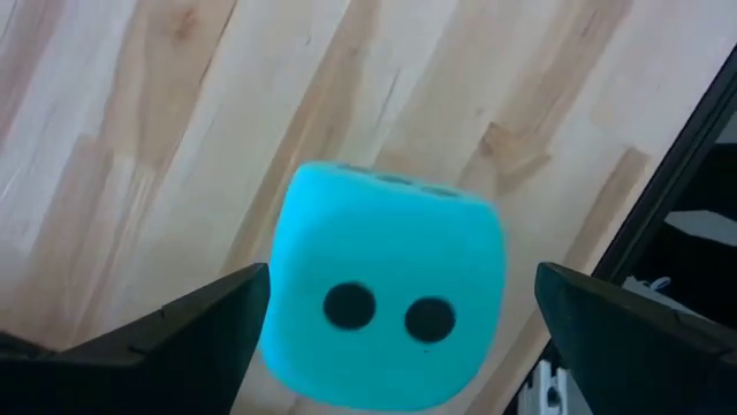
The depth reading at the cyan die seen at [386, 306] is 4.3 inches.
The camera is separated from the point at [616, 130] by 7.7 inches.
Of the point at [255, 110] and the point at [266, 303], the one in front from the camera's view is the point at [266, 303].
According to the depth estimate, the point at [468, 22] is 7.1 inches from the camera.
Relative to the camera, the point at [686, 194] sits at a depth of 8.3 inches.
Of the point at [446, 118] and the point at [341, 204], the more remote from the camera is the point at [446, 118].
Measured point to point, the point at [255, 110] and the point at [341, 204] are 4.0 inches apart.
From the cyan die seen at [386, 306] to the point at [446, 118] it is 4.5 inches.
